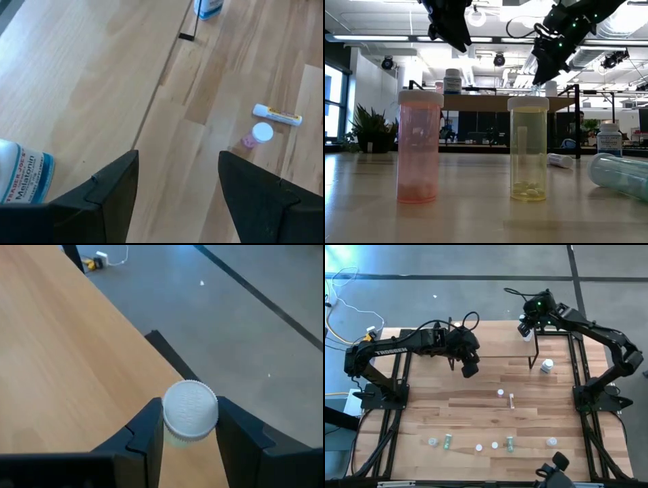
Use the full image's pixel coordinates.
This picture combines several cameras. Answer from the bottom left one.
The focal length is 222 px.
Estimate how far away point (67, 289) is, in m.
0.229
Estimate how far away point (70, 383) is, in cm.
18.3
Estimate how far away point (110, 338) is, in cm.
20.7
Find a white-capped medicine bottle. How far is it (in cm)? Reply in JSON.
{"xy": [189, 409], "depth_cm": 10.2}
